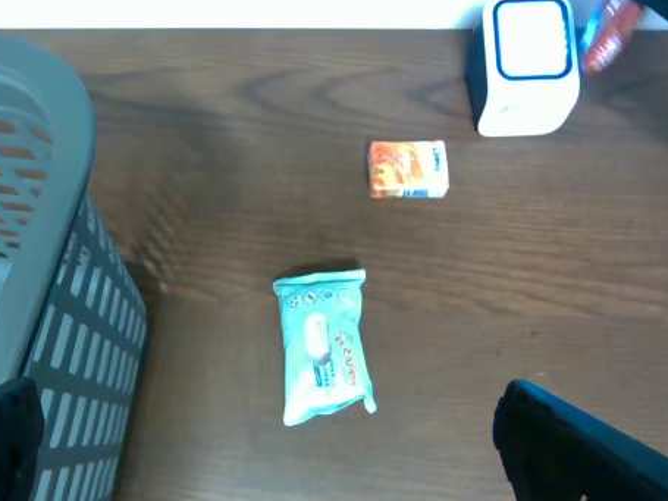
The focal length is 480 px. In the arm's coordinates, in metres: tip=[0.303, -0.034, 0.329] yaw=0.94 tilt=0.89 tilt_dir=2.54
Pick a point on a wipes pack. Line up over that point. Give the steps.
Wipes pack: pixel (328, 382)
Going straight down, the gripper lands at: (275, 446)
Gap right in the image ~ 0.044 m
Gap up in the image ~ 0.048 m
Image right, in the arm's axes = (cos(yaw), sin(yaw)) = (cos(0.94), sin(0.94)) = (0.590, 0.808)
Image up, in the arm's axes = (-sin(yaw), cos(yaw)) = (-0.808, 0.590)
Move = gap right * image right + gap up * image up = 0.044 * (0.590, 0.808) + 0.048 * (-0.808, 0.590) = (-0.013, 0.064) m
Target = tip + move = (0.303, -0.034) + (-0.013, 0.064) = (0.290, 0.030) m
Distance to move = sqrt((-0.013)**2 + 0.064**2) = 0.065 m
Lined up already (within 0.02 m)? 0.065 >= 0.02, so no
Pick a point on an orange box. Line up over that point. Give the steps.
Orange box: pixel (405, 162)
Going straight down, the gripper lands at: (275, 446)
Gap right in the image ~ 0.132 m
Gap up in the image ~ 0.261 m
Image right, in the arm's axes = (cos(yaw), sin(yaw)) = (cos(0.94), sin(0.94)) = (0.590, 0.808)
Image up, in the arm's axes = (-sin(yaw), cos(yaw)) = (-0.808, 0.590)
Move = gap right * image right + gap up * image up = 0.132 * (0.590, 0.808) + 0.261 * (-0.808, 0.590) = (-0.133, 0.261) m
Target = tip + move = (0.303, -0.034) + (-0.133, 0.261) = (0.170, 0.227) m
Distance to move = sqrt((-0.133)**2 + 0.261**2) = 0.293 m
Lined up already (within 0.02 m)? 0.293 >= 0.02, so no
